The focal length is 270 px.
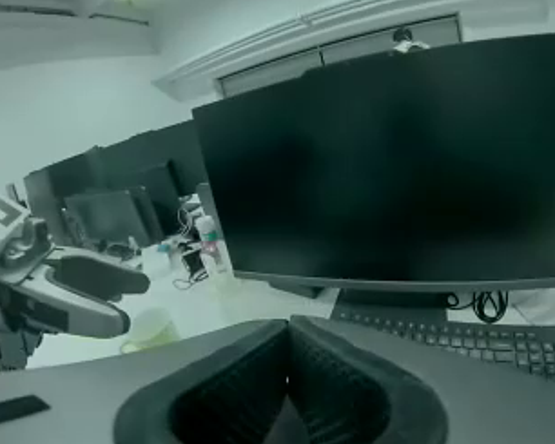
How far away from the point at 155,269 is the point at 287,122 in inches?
28.40

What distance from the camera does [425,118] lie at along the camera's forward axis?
27.4cm

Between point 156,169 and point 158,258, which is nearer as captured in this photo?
point 158,258

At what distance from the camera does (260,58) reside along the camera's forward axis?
3486mm

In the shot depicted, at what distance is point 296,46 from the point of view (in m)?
3.204

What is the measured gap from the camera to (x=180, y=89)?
4267 mm

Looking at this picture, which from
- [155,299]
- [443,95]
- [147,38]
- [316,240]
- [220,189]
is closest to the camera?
[443,95]

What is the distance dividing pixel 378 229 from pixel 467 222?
116mm

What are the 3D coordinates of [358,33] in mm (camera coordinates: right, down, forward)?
(984, -2303, 2797)

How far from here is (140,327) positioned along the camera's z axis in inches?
21.37

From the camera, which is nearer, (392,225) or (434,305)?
(392,225)

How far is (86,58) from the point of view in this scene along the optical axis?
2.999 m

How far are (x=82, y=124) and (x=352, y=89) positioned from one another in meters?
4.021

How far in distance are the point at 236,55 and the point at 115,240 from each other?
10.641 feet

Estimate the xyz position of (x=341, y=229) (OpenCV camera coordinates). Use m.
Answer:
(0.091, 0.011, 0.385)

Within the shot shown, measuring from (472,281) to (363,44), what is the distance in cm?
348.7

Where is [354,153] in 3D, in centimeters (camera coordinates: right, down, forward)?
(9.8, -8.6, 33.0)

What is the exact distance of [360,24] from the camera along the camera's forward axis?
8.884ft

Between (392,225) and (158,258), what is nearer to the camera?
(392,225)

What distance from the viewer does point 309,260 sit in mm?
435

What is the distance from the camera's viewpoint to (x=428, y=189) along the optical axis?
1.004ft

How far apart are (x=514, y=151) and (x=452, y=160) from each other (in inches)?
2.91

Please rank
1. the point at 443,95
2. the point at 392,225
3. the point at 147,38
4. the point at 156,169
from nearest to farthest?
the point at 443,95 < the point at 392,225 < the point at 156,169 < the point at 147,38
